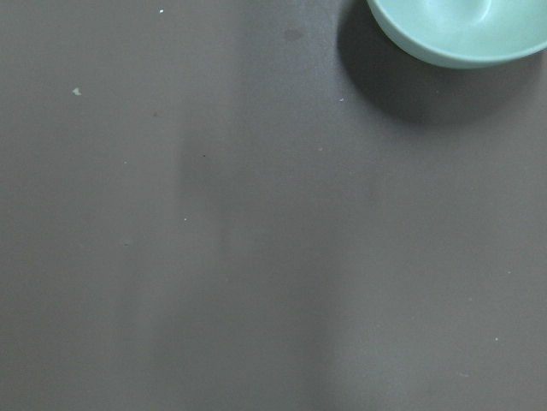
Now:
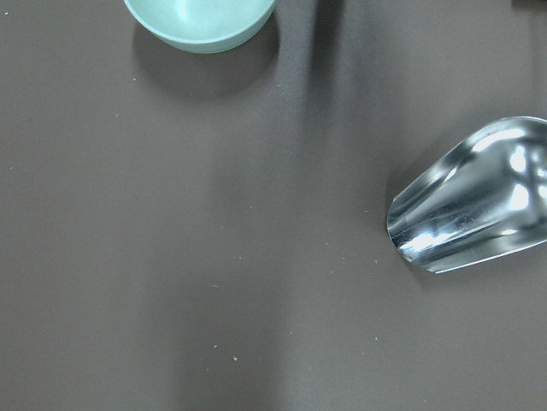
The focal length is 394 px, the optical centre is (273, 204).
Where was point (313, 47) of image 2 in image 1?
out of view
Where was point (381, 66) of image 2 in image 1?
out of view
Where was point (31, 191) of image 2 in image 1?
[210, 250]
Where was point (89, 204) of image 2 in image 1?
[286, 266]
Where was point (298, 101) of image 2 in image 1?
out of view
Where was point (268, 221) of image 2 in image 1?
[522, 289]
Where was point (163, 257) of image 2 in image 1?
[385, 334]
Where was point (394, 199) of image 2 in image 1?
out of view
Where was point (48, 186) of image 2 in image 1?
[232, 243]
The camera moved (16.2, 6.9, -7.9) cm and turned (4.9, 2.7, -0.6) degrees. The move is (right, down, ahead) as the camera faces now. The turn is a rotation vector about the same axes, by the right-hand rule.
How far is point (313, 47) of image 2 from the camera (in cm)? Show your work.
Match in image 1: out of view, so can't triangulate
Depth ≈ 36.8 cm
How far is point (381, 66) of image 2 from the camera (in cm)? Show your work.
Match in image 1: out of view, so can't triangulate
Depth ≈ 36.4 cm
